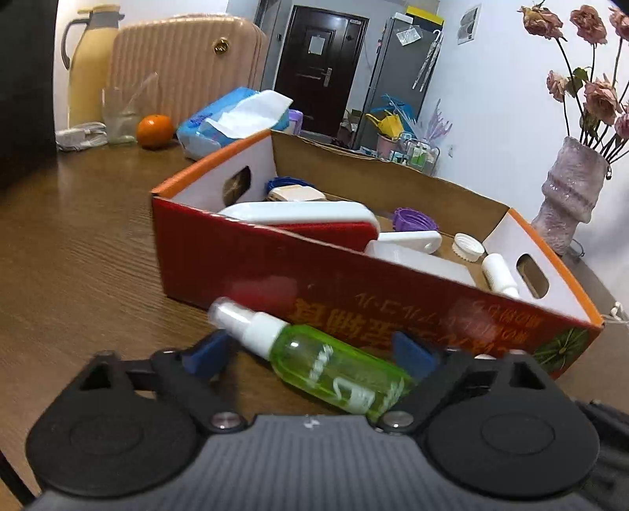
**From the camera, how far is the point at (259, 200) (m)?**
0.29 meters

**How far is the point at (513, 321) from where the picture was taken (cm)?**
14 centimeters

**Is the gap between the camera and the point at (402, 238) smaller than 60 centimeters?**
yes

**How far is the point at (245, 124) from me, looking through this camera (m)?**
0.34 meters

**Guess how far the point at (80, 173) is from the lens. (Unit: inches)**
11 inches

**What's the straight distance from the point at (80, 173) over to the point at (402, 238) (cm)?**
41 centimeters

